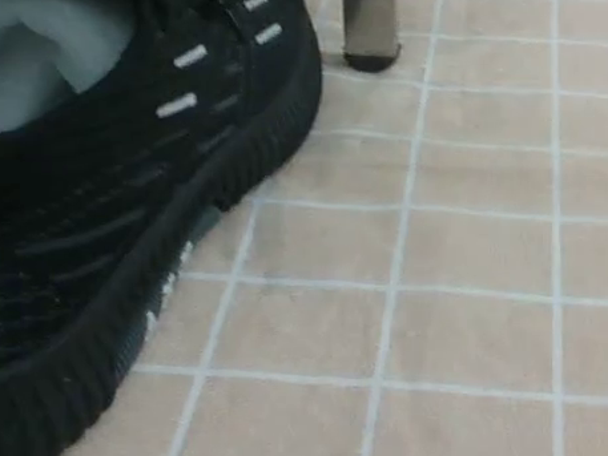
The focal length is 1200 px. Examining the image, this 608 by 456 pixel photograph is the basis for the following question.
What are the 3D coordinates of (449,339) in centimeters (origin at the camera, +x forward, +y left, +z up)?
(34.7, -4.2, -3.2)

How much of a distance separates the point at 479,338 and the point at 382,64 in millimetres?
148

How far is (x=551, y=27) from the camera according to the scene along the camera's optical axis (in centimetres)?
48.1

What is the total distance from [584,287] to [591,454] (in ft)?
0.21

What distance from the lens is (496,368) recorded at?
0.34 metres

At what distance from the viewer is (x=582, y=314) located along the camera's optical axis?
1.154ft

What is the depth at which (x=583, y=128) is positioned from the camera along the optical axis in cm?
42.6

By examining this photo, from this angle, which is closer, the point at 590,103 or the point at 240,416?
the point at 240,416

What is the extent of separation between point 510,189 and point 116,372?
0.15m

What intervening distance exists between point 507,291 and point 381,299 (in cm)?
3.8

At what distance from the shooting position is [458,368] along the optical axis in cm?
33.7

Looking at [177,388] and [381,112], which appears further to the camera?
[381,112]

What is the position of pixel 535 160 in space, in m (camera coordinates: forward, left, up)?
(0.411, -0.080, 0.023)

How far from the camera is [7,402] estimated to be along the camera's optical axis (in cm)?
30.3

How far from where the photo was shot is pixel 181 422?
1.075 feet

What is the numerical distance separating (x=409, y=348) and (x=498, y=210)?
69 mm

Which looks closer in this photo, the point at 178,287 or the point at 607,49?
the point at 178,287

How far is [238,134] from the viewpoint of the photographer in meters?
0.37

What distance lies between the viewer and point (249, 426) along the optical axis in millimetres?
325

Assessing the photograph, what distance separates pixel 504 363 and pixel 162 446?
0.316 feet

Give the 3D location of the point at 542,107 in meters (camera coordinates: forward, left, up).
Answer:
(0.437, -0.087, 0.044)
